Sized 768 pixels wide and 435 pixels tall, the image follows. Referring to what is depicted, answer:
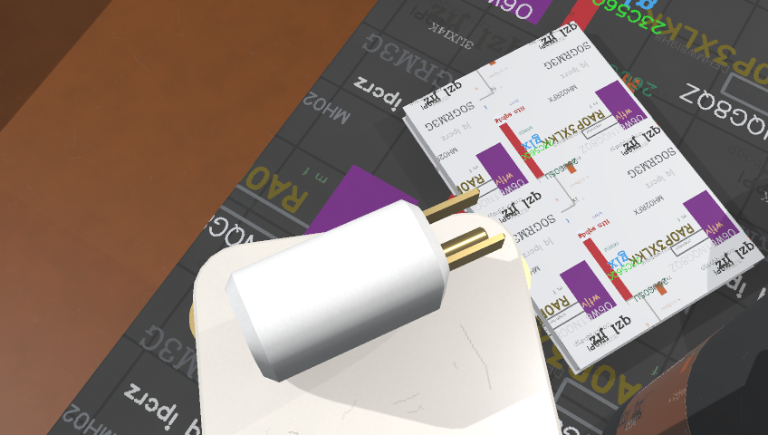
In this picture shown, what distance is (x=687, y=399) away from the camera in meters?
0.348

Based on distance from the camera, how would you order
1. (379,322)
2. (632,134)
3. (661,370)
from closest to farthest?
(379,322) → (661,370) → (632,134)

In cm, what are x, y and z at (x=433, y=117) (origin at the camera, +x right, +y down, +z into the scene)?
(3.2, -6.5, 56.4)

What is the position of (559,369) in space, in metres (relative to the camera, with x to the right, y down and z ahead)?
(0.104, 0.090, 0.513)

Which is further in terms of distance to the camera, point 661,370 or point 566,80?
point 566,80

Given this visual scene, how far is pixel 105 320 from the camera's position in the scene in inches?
53.74

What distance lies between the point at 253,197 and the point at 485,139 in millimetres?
155

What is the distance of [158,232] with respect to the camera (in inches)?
56.09

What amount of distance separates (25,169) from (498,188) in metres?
1.152

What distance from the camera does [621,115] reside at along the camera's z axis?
56.4 cm

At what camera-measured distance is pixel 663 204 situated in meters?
0.539

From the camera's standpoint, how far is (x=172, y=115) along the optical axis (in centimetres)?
151.2

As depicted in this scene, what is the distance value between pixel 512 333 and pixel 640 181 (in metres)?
0.359

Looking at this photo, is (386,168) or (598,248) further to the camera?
(386,168)

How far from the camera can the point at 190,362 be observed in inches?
20.24

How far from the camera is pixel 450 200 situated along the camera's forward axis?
0.203 meters

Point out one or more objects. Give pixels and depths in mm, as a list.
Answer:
- book (582, 192): 542 mm

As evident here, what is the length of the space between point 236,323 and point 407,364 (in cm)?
4.4
